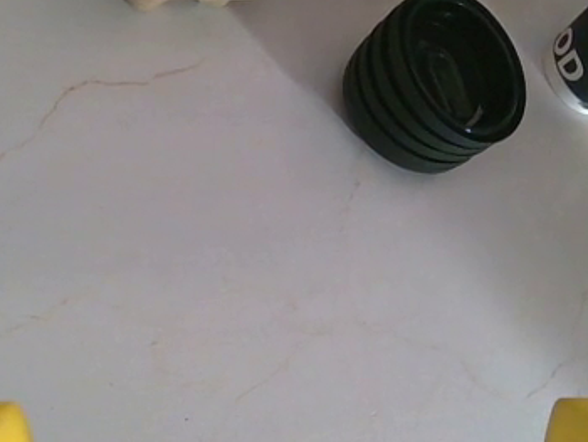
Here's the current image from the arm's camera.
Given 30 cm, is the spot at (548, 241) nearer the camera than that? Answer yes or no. no
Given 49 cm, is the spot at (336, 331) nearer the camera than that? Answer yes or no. yes
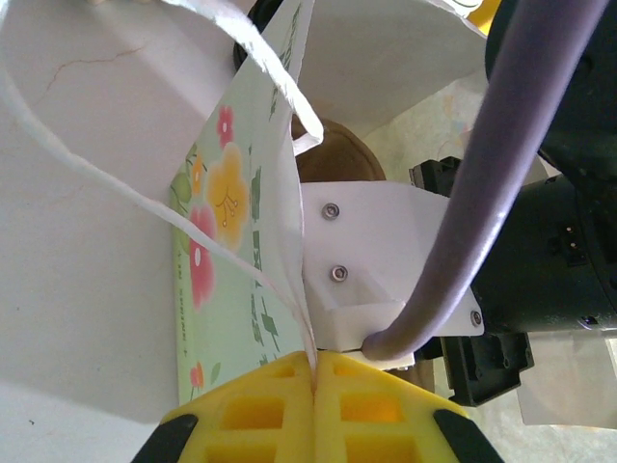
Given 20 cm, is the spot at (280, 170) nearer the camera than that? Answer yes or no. yes
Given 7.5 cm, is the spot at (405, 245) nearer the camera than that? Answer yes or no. no
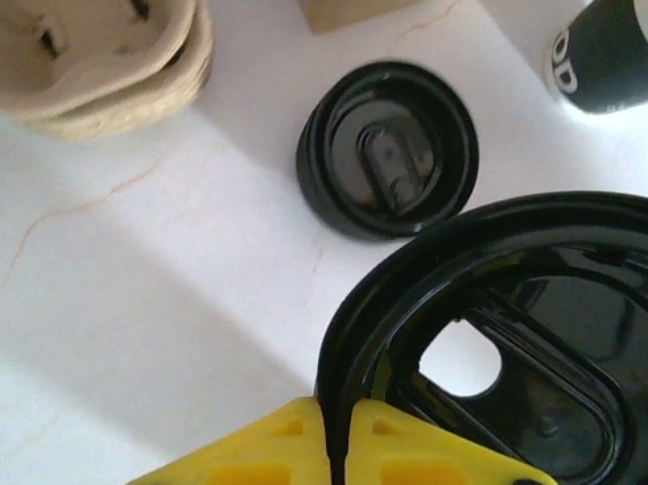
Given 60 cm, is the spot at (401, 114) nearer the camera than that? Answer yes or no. yes
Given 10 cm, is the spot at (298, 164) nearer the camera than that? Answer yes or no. no
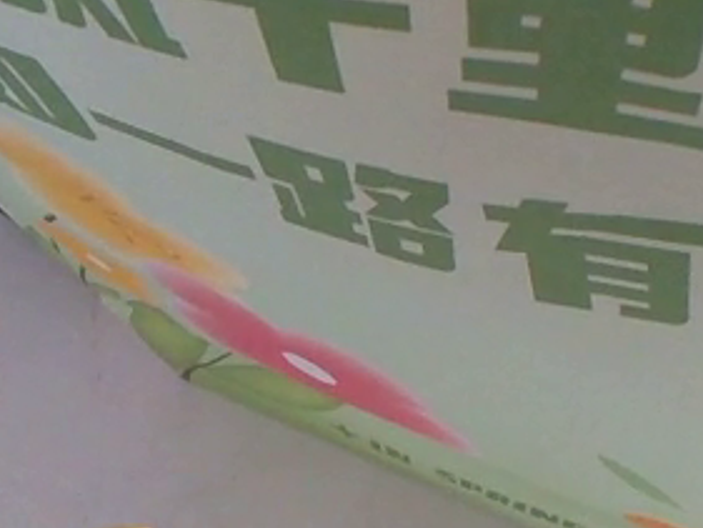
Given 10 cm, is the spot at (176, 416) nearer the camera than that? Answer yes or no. no
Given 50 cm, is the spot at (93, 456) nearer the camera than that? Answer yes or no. yes
